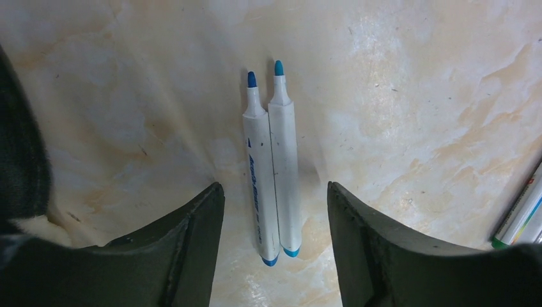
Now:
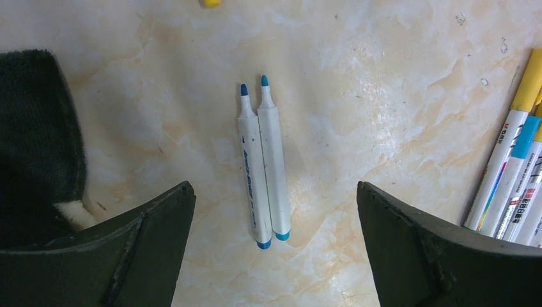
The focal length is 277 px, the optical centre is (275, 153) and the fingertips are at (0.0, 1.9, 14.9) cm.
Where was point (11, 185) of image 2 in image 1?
out of view
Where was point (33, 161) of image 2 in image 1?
out of view
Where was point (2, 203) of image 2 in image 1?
out of view
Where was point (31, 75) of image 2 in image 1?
out of view
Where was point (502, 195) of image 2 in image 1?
out of view
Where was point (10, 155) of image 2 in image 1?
out of view
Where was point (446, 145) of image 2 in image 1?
[491, 149]
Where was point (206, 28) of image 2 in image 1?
out of view
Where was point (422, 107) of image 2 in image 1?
[470, 104]
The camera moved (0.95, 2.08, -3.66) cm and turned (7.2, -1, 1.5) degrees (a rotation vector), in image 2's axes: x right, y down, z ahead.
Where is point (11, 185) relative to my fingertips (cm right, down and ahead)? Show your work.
In image 1: out of view, so can't triangulate
Depth ≈ 15.7 cm
Right of the camera ≈ -15.2 cm
Down from the camera ≈ 1.8 cm
From the fingertips = (right, down, depth) − fingertips = (-15.2, 1.8, 15.7) − (0.0, 1.9, 14.9) = (-15.2, -0.1, 0.8) cm
Between the fingers? no
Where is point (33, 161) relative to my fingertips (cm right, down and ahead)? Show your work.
In image 1: out of view, so can't triangulate
Depth ≈ 16.1 cm
Right of the camera ≈ -14.3 cm
Down from the camera ≈ 0.5 cm
From the fingertips = (right, down, depth) − fingertips = (-14.3, 0.5, 16.1) − (0.0, 1.9, 14.9) = (-14.3, -1.4, 1.2) cm
Between the fingers? no
